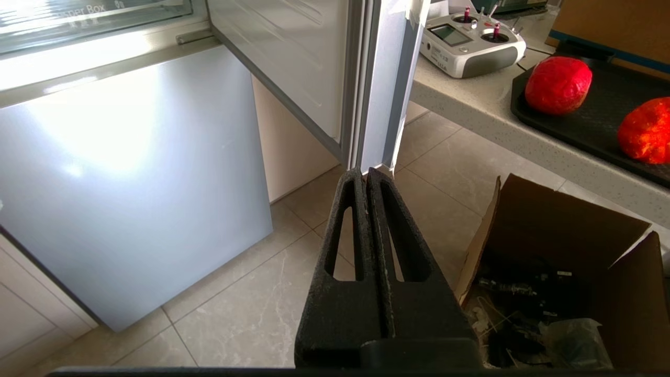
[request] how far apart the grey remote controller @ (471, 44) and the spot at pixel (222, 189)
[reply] 780 mm
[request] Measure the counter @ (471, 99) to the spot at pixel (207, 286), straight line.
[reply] 1063 mm
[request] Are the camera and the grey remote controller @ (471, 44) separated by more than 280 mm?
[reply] Yes
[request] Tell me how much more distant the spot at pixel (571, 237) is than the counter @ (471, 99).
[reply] 584 mm
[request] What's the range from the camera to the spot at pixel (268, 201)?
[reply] 1220 mm
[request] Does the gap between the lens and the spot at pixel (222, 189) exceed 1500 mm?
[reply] No
